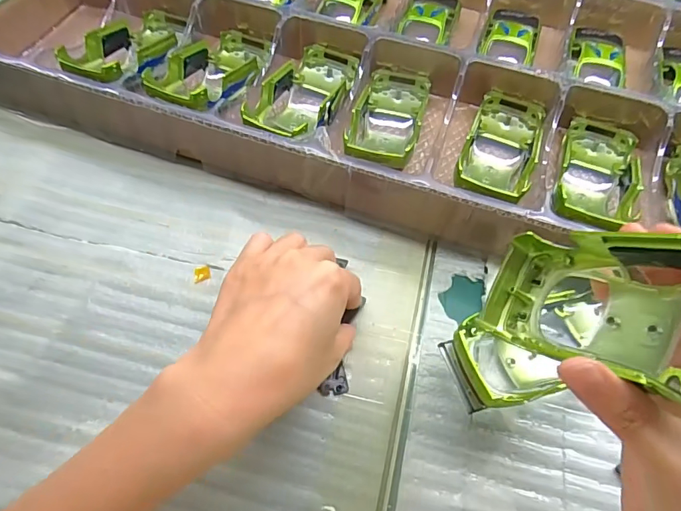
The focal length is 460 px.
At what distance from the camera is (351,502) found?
252 mm

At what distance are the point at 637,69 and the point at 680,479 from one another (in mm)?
454

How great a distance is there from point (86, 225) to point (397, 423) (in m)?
0.263

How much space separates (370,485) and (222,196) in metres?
0.225

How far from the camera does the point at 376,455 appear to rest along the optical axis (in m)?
0.265

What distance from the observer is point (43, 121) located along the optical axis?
0.391 meters

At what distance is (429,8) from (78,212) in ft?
1.163

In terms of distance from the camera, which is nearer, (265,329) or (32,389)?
(265,329)

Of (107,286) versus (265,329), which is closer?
(265,329)

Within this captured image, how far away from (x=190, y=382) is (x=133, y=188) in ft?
0.704

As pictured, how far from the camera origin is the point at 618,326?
19.2 cm

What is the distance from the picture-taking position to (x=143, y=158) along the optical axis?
14.51 inches

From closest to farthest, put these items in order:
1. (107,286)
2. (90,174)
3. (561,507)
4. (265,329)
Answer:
1. (265,329)
2. (561,507)
3. (107,286)
4. (90,174)

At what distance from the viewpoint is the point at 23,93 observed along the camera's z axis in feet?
1.223

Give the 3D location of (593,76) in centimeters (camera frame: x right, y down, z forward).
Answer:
(22.1, -15.7, 40.0)

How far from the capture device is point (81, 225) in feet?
1.117

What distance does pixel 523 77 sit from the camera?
378 millimetres

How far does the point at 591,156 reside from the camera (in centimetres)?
38.1

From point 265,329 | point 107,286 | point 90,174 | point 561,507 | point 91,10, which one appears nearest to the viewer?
point 265,329

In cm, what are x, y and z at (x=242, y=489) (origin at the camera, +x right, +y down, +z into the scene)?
(-5.4, 12.9, 25.2)

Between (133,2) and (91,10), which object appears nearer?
(133,2)

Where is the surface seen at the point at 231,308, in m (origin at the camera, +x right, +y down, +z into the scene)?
(-0.053, 0.026, 0.223)

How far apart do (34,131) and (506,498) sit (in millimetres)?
442
